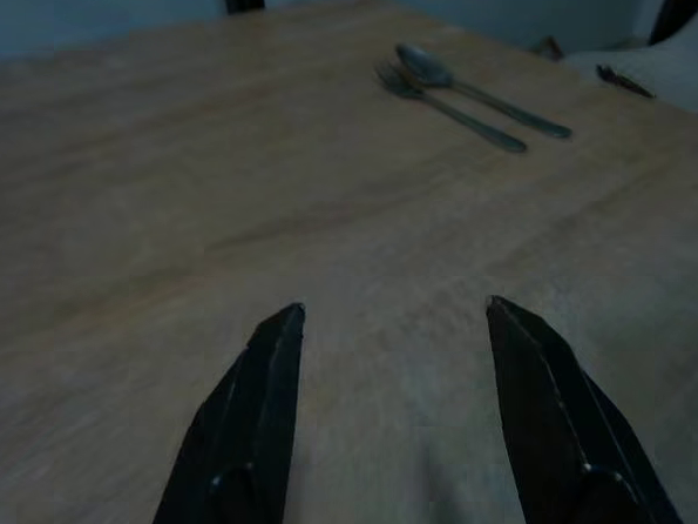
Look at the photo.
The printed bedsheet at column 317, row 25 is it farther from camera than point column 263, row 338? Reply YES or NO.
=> No printed bedsheet visible
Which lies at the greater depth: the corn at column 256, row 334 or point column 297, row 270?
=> Not in frame
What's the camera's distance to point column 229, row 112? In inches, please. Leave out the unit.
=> 15
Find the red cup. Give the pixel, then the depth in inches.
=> Not in view
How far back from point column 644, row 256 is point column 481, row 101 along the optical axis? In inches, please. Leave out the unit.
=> 6
